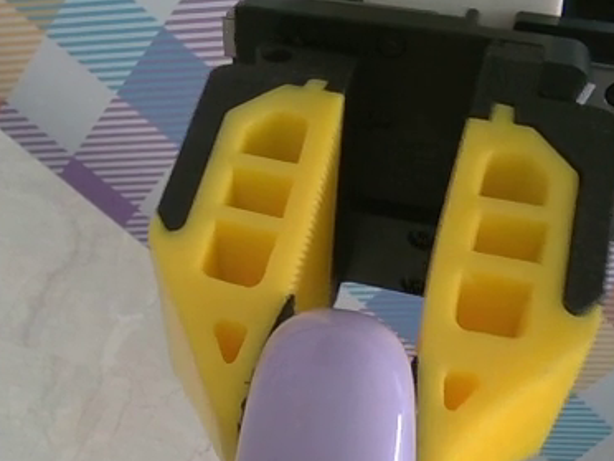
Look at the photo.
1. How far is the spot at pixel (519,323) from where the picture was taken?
0.100 meters, roughly.
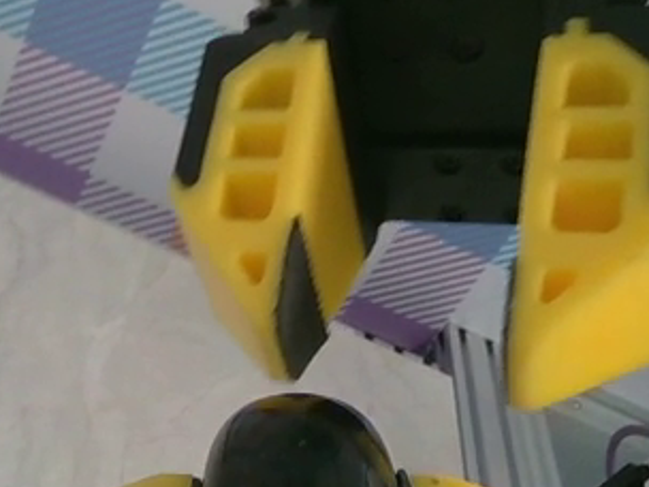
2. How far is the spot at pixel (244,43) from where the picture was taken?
0.167 meters, roughly.
